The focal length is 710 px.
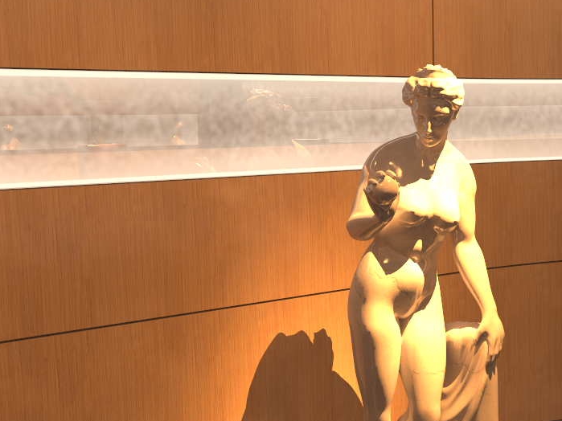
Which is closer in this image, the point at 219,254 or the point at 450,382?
the point at 450,382

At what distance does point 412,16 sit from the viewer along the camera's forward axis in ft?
10.2

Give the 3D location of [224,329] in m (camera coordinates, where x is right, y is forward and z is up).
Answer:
(-0.22, 2.85, -0.47)

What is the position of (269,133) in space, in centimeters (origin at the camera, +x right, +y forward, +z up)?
(-4, 287, 31)

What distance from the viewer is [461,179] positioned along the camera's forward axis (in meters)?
2.50

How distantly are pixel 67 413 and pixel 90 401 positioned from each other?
9 cm

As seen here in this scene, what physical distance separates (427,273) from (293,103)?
900mm

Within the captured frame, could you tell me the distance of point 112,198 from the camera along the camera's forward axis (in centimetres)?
261

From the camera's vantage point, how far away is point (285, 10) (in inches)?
112

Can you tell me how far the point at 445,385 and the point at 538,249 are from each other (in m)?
1.19

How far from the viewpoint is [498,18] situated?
3.31m

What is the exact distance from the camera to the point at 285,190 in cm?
291

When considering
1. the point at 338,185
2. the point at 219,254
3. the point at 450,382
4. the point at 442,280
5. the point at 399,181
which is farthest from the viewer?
the point at 442,280

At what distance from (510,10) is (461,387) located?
71.8 inches

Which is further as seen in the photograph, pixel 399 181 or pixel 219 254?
pixel 219 254

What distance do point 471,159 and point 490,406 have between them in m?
1.23

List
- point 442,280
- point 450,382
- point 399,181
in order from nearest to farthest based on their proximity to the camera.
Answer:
point 399,181, point 450,382, point 442,280

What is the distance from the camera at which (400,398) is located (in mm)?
3273

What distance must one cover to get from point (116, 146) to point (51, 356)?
767 mm

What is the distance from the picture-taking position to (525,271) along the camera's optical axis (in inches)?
138

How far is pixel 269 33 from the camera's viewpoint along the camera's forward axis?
111 inches

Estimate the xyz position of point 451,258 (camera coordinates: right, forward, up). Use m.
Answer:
(0.80, 3.33, -0.23)

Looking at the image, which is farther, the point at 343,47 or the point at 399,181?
the point at 343,47
